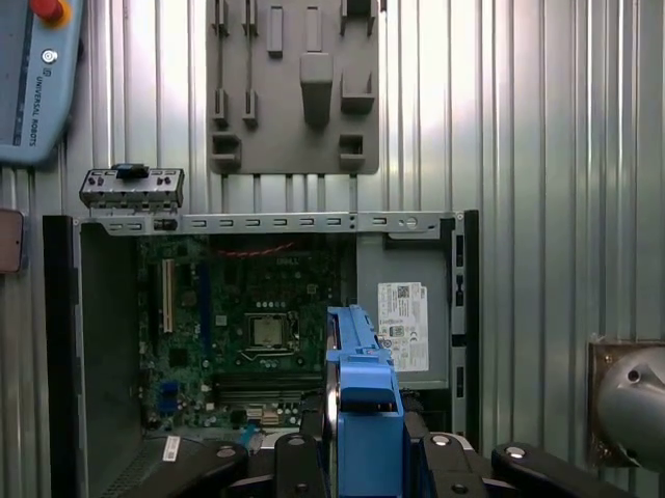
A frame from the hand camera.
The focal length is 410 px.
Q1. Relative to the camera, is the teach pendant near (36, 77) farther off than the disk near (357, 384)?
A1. Yes.

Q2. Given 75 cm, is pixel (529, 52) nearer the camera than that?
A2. Yes.

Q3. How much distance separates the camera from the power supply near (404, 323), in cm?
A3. 35.4 cm.

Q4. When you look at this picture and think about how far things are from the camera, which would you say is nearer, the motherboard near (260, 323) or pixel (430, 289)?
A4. Pixel (430, 289).

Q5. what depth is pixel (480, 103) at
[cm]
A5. 51.2 cm.

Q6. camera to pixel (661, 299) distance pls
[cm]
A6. 52.3 cm.

